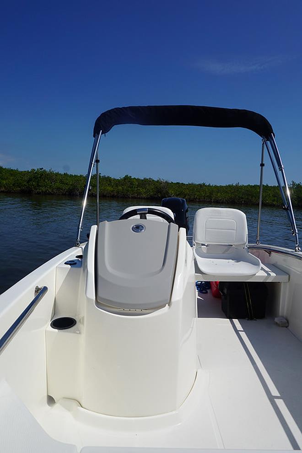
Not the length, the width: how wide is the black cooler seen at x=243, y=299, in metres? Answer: 0.33 metres.
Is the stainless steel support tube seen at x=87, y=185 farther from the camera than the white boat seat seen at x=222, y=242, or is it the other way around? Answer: The white boat seat.
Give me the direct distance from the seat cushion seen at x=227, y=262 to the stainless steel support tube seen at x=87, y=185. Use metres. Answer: 1.23 metres.
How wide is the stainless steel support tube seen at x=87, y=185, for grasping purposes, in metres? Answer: 0.03 metres.
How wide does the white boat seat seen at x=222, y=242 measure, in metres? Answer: 0.50 metres.
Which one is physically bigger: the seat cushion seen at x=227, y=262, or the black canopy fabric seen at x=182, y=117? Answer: The black canopy fabric.
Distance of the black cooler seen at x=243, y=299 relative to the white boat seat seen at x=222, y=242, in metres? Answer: 0.58 metres.
